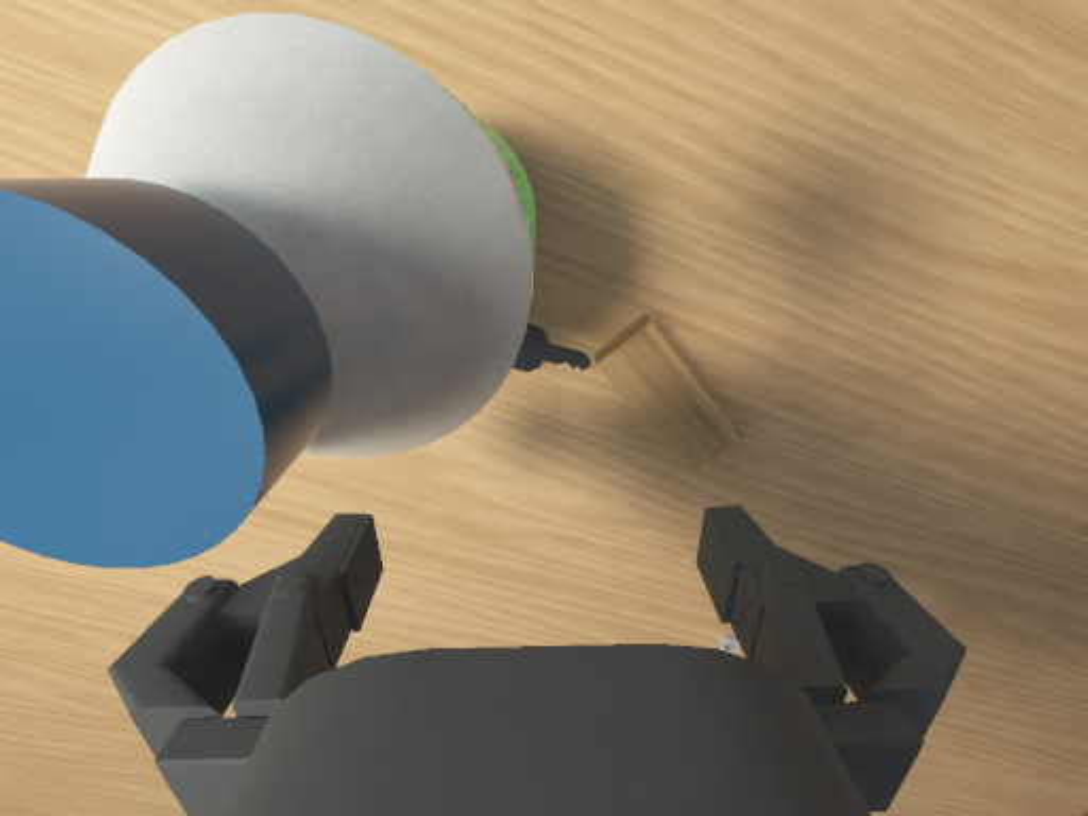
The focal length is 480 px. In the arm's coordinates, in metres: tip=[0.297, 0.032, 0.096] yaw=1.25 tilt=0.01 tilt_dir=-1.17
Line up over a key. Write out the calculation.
Key: at (545, 351)
Going straight down, the gripper lands at: (539, 367)
Offset right in the picture ≈ 0.003 m
Offset up in the picture ≈ 0.008 m
Picture right, in the arm's axes = (cos(yaw), sin(yaw)) = (cos(1.25), sin(1.25)) = (0.315, 0.949)
Picture up, in the arm's axes = (-sin(yaw), cos(yaw)) = (-0.949, 0.315)
Move = offset right · picture right + offset up · picture up = 0.003 · (0.315, 0.949) + 0.008 · (-0.949, 0.315) = (-0.007, 0.005) m
Goal = tip + move = (0.297, 0.032) + (-0.007, 0.005) = (0.290, 0.037) m
Length of the move = √((-0.007)² + 0.005²) = 0.009 m
Lined up to begin with (within 0.02 m)? 0.009 < 0.02, so yes
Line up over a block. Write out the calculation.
Block: at (668, 394)
Going straight down, the gripper lands at: (539, 367)
Offset right in the picture ≈ 0.052 m
Offset up in the picture ≈ -0.006 m
Picture right, in the arm's axes = (cos(yaw), sin(yaw)) = (cos(1.25), sin(1.25)) = (0.315, 0.949)
Picture up, in the arm's axes = (-sin(yaw), cos(yaw)) = (-0.949, 0.315)
Move = offset right · picture right + offset up · picture up = 0.052 · (0.315, 0.949) + (-0.006) · (-0.949, 0.315) = (0.022, 0.047) m
Goal = tip + move = (0.297, 0.032) + (0.022, 0.047) = (0.319, 0.079) m
Length of the move = √(0.022² + 0.047²) = 0.052 m
Lined up to begin with (within 0.02 m)? 0.052 ≥ 0.02, so no
